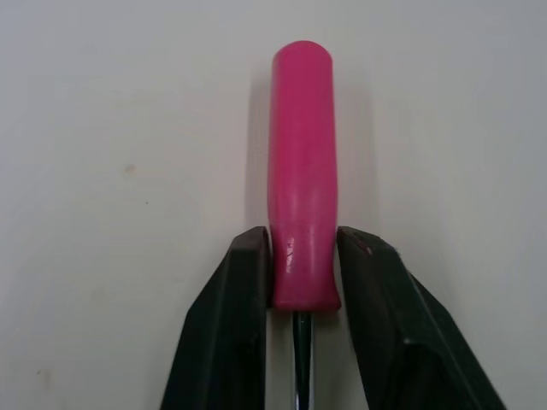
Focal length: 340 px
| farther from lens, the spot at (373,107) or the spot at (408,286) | The spot at (373,107). |
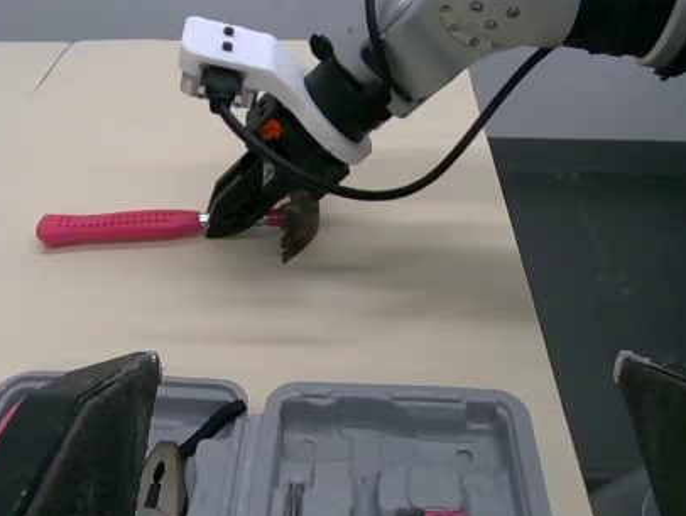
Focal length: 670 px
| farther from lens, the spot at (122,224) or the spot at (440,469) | The spot at (122,224). |
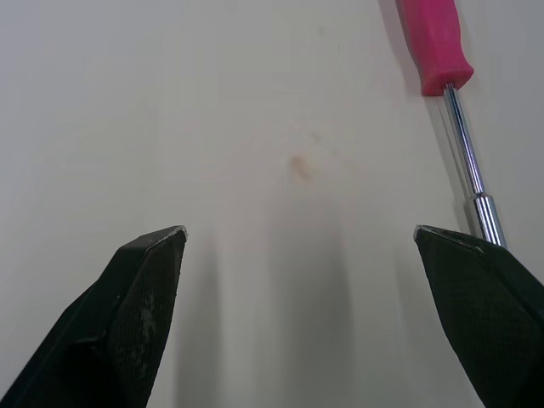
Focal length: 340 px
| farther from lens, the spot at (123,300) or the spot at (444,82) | The spot at (444,82). |
